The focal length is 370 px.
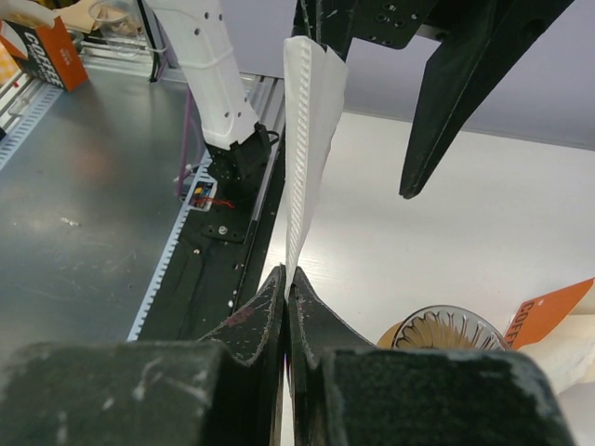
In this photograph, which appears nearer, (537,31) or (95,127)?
(537,31)

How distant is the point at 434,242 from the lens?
1.941ft

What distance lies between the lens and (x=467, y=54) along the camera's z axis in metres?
0.145

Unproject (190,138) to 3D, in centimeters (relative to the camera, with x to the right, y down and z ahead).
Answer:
(-20.4, -16.6, 69.1)

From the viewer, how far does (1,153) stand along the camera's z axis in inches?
26.11

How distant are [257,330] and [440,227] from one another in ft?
1.904

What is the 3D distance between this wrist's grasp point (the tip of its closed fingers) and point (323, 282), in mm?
410

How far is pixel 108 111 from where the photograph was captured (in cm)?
72.8

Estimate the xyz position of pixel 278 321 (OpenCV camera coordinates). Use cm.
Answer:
(-0.5, 2.4, 9.2)

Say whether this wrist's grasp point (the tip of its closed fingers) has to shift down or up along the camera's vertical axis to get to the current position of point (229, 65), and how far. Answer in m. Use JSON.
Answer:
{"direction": "up", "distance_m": 0.210}

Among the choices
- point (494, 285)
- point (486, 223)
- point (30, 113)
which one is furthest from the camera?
point (30, 113)

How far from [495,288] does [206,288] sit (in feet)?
1.437

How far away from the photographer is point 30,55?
0.711 m

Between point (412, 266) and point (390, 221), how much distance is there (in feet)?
0.279

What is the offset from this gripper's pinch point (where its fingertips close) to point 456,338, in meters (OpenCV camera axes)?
(0.157, 0.088, 0.198)

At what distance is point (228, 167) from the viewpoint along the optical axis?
1.713 ft

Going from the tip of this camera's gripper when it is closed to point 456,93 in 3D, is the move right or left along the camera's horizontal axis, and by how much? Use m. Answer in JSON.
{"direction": "right", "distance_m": 0.068}

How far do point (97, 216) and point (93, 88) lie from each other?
334mm

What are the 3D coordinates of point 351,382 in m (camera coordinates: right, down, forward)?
(0.005, 0.014, 0.032)

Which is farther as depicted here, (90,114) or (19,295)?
(90,114)

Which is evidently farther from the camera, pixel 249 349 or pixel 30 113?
pixel 30 113

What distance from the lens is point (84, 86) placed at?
0.763m

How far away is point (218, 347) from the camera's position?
0.114 ft

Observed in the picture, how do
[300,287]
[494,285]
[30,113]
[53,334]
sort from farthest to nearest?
[30,113] > [494,285] > [53,334] > [300,287]

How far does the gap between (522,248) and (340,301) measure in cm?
31.8

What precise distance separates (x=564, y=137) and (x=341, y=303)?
0.644 metres

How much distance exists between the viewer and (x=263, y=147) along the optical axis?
1.751 ft
